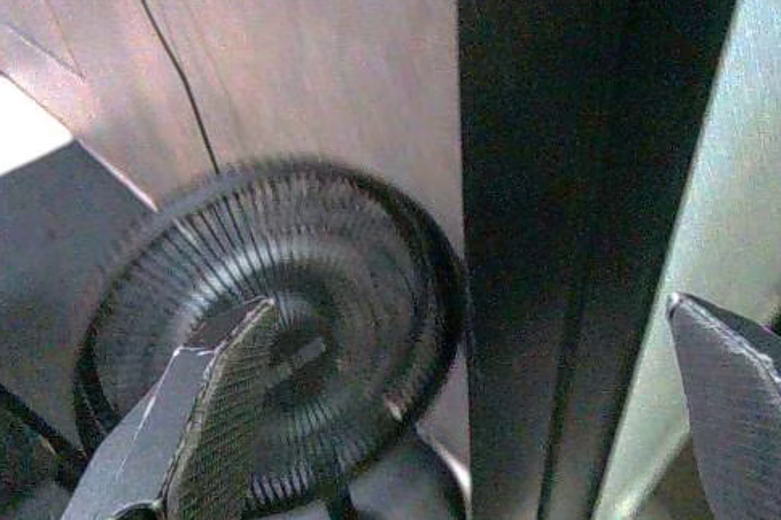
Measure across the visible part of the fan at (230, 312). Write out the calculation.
True size ~ 29.2 cm
Edge pixels: (116, 261), (428, 400)
Size in pixels = sqrt((428 - 116)**2 + (400 - 261)**2) = 342 px
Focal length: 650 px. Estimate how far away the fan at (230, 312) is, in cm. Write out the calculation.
Depth = focal length * true size / size in pixels = 650 * 29.2 / 342 = 55.5 cm
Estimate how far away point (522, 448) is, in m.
0.56
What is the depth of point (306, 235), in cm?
53.2
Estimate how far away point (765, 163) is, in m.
0.43
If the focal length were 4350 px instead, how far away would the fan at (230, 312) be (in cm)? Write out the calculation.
Depth = focal length * true size / size in pixels = 4350 * 29.2 / 342 = 371.4 cm
